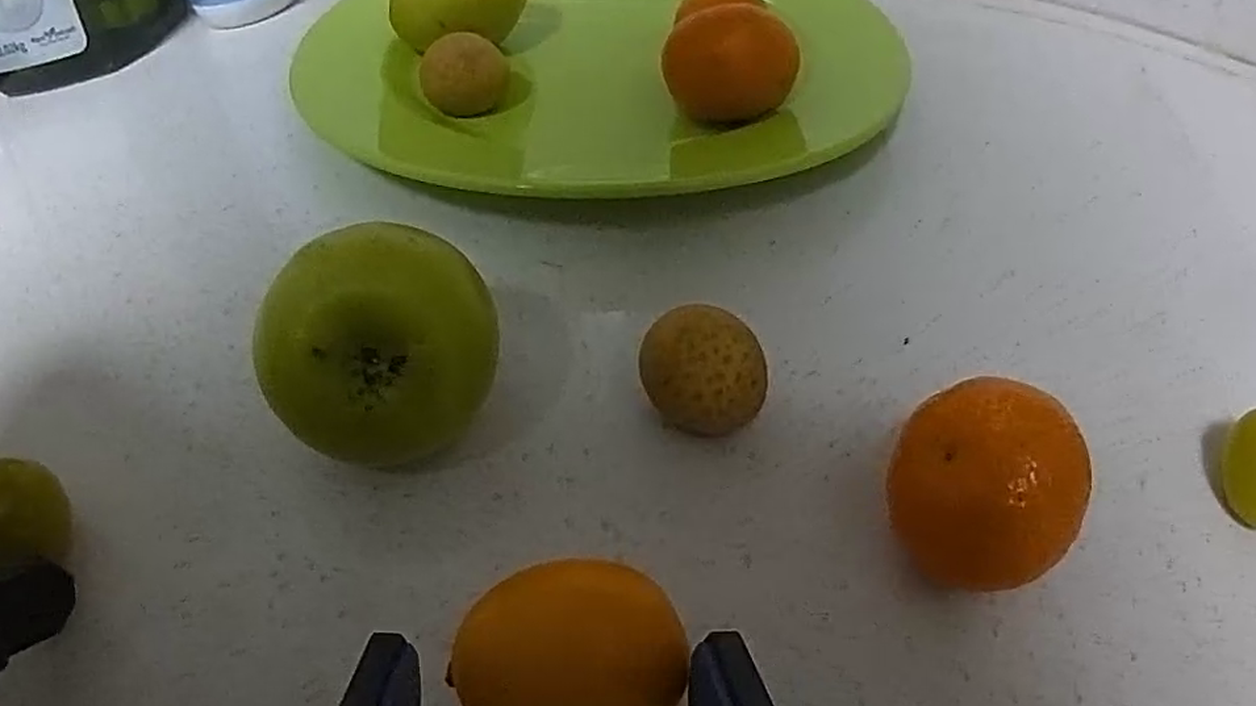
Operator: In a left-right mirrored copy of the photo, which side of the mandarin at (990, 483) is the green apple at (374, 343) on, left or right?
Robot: right
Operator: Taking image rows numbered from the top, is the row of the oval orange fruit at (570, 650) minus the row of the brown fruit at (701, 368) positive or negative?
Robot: positive
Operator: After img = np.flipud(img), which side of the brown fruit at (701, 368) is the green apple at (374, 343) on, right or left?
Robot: left
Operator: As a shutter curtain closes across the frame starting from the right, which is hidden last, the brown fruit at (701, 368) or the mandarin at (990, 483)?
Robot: the brown fruit
